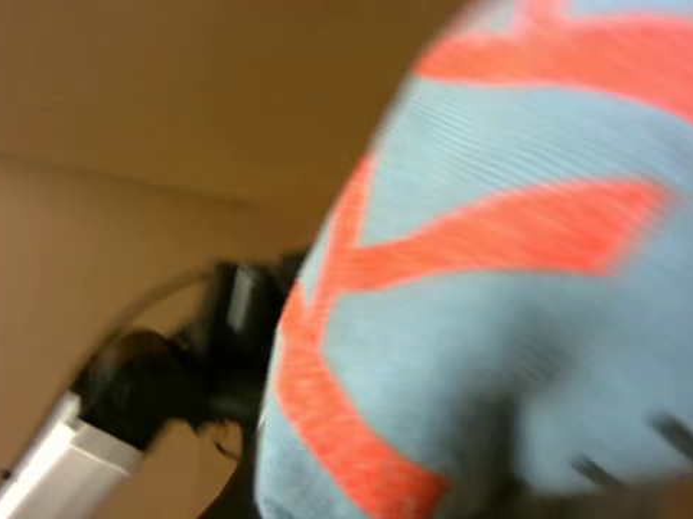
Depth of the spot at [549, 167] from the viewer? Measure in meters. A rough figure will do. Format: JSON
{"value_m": 0.07}
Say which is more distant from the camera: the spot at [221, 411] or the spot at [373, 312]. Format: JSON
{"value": "spot at [221, 411]"}
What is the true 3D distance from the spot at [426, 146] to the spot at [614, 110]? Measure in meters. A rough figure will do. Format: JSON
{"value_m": 0.03}
